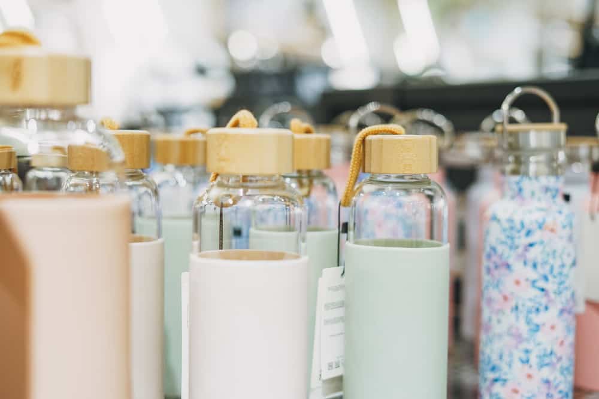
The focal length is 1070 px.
Input: I want to know how far the glass water bottle located at x=317, y=212 is from the camera. [inches]
Output: 32.0 inches
Input: I want to know how far the white price tag located at x=332, y=322 is from the camera. [inches]
Output: 27.7 inches
Input: I want to know how far the hanging paper label located at x=317, y=340 is from the camera. [inches]
Output: 27.6 inches
